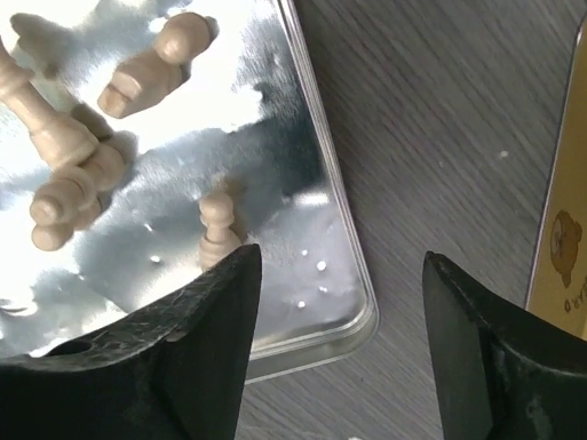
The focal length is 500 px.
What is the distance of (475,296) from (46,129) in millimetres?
141

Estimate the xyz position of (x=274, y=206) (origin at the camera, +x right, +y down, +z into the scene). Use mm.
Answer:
(-7, -5, 196)

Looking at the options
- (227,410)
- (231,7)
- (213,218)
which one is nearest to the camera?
(227,410)

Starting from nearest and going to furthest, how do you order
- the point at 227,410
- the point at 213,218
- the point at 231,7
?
the point at 227,410 < the point at 231,7 < the point at 213,218

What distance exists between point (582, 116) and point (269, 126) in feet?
0.364

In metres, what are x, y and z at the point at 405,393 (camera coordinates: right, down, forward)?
(0.055, 0.084, 0.238)

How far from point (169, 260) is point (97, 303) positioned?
0.128 feet

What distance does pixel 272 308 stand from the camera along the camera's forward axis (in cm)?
21.6

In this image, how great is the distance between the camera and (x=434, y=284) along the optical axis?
0.122 meters

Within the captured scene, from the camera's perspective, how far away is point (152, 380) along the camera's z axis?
0.071 metres

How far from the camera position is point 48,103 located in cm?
16.9

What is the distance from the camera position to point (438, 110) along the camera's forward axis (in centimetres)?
17.7

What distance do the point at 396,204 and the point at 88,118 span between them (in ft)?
0.389

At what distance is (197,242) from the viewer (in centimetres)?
20.4

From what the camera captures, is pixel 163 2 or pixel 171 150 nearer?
pixel 163 2

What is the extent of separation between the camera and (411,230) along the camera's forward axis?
7.82 inches

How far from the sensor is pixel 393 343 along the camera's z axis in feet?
0.736

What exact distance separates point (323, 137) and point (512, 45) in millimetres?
75

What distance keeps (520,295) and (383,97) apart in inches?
4.30

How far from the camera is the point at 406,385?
0.772ft

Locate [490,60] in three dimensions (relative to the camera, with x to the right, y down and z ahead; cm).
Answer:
(7.0, -5.7, 16.7)

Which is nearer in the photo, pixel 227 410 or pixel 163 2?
pixel 227 410

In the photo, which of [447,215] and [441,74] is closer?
[441,74]
